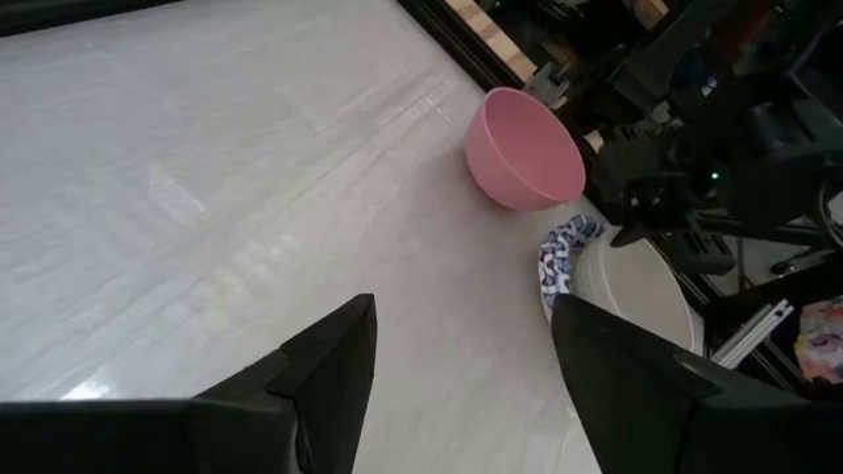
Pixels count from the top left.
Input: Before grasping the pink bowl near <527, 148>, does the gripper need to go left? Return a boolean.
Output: false
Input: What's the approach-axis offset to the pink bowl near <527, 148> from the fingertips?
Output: Around 43.1cm to go.
